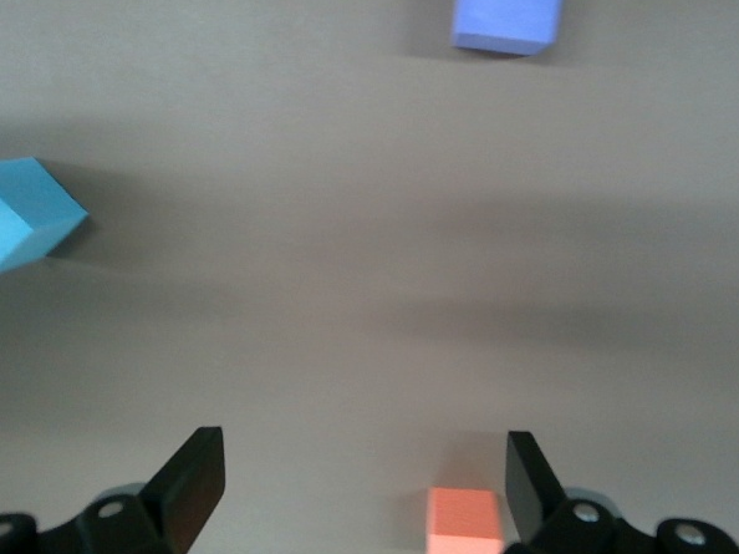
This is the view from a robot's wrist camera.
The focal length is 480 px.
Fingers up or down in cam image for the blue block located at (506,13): Up.
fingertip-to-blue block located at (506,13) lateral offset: 7.6 cm to the right.
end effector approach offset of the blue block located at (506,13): 15.0 cm.
